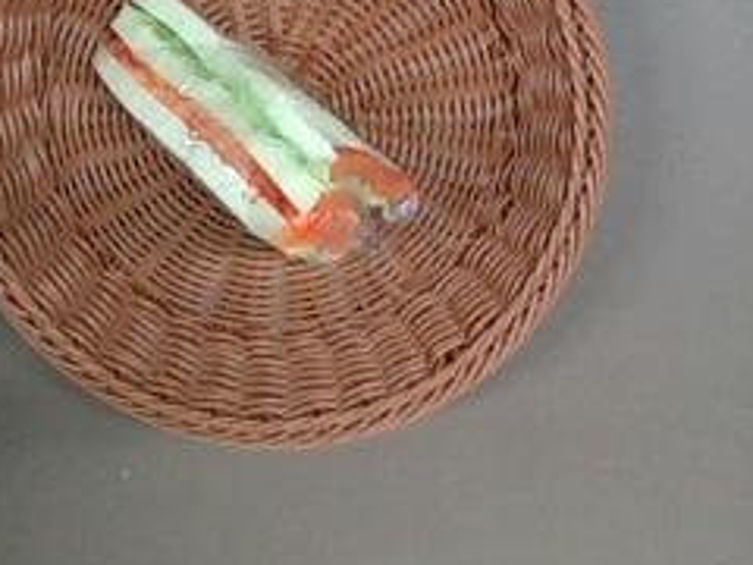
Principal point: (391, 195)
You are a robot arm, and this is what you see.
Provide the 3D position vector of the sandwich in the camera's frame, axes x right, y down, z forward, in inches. [-2.1, -1.1, 18.8]
